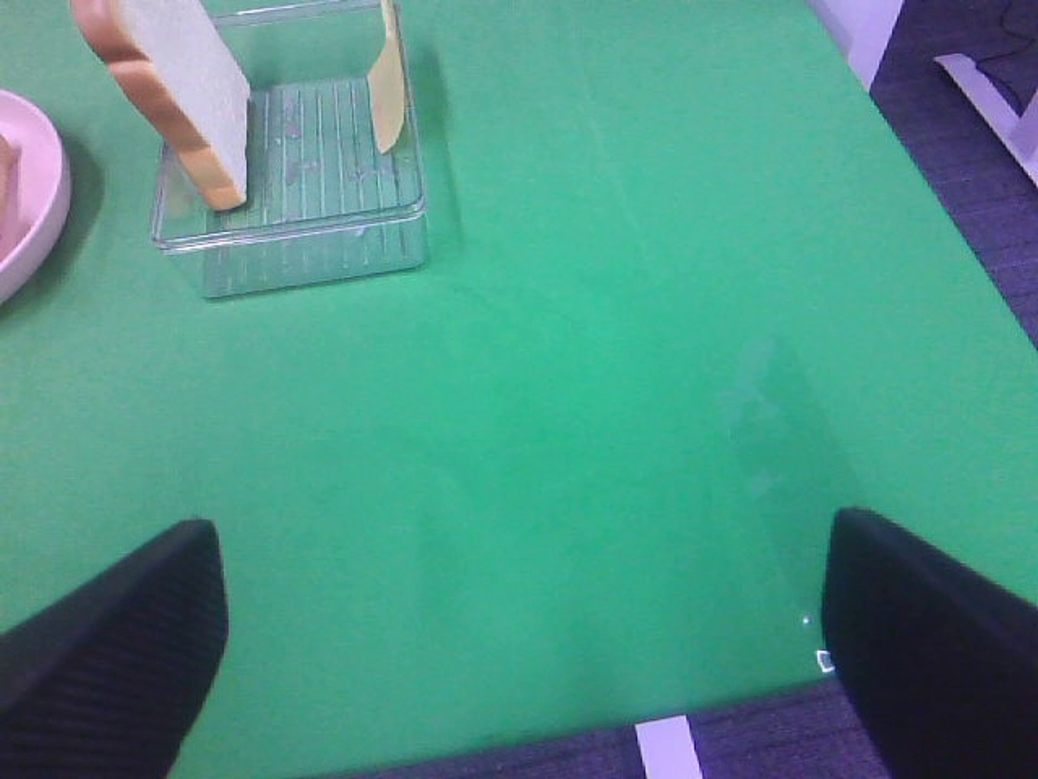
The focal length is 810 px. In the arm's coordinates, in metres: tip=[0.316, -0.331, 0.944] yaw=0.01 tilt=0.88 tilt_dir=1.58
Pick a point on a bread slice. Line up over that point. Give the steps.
Bread slice: at (188, 91)
Going straight down, the gripper lands at: (508, 721)
Offset right in the image ~ -0.161 m
Offset up in the image ~ 0.293 m
Image right, in the arm's axes = (cos(yaw), sin(yaw)) = (cos(0.01), sin(0.01)) = (1.000, 0.010)
Image up, in the arm's axes = (-sin(yaw), cos(yaw)) = (-0.010, 1.000)
Move = offset right * image right + offset up * image up = -0.161 * (1.000, 0.010) + 0.293 * (-0.010, 1.000) = (-0.164, 0.291) m
New position = tip + move = (0.316, -0.331) + (-0.164, 0.291) = (0.152, -0.040) m
Distance to move = sqrt((-0.164)**2 + 0.291**2) = 0.334 m
Lined up to begin with (within 0.02 m)? 0.334 >= 0.02, so no
